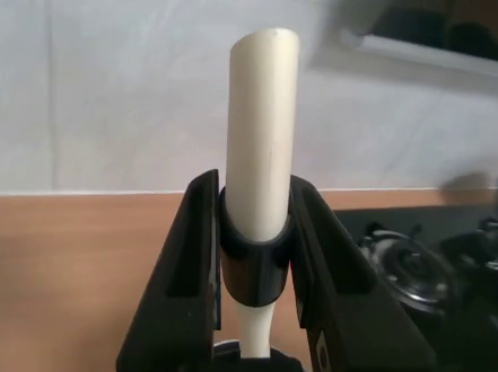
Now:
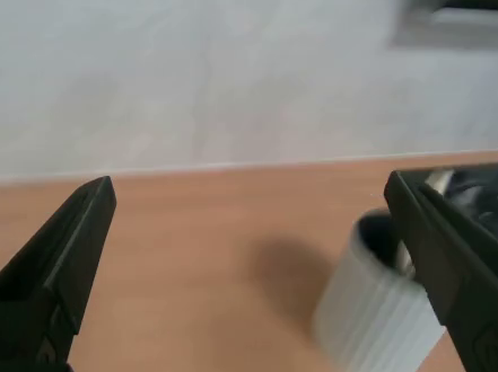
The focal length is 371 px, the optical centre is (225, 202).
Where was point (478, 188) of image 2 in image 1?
[387, 242]
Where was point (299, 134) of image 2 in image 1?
[191, 160]
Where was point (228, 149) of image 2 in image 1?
[93, 172]
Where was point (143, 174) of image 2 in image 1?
out of view
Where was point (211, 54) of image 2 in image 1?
[55, 49]
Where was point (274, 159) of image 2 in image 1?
[158, 187]
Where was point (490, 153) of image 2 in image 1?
[410, 193]
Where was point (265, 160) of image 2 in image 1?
[146, 188]
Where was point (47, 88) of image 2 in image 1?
out of view
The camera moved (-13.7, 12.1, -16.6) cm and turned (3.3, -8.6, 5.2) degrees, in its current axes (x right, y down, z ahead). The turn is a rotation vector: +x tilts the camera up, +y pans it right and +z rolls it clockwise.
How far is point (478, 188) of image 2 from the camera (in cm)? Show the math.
Same point in image 1: (387, 242)
Lens distortion: small
Without the rotation = (387, 242) rotated by (-3.3, 8.6, -5.2) degrees = (464, 249)
Parallax in y = 249 - 188 = 61 px
Pixels from centre = 249 - 202 = 47 px
Depth = (focal length × move down - pixels from centre × move ahead) / parallax = (371 × 12.1 - 47 × (-16.6)) / 61 = (4489.1 - (-780.2)) / 61 = 5269.3 / 61 = 86.4 cm
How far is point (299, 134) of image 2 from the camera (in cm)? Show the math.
Same point in image 1: (191, 160)
Lens distortion: small
Without the rotation = (191, 160) rotated by (-3.3, 8.6, -5.2) degrees = (244, 182)
Parallax in x = 244 - 299 = -55 px
Pixels from centre = 244 - 225 = 19 px
Depth = (focal length × move right - pixels from centre × move ahead) / parallax = (371 × (-13.7) - 19 × (-16.6)) / (-55) = (-5082.7 - (-315.4)) / (-55) = -4767.3 / (-55) = 86.7 cm
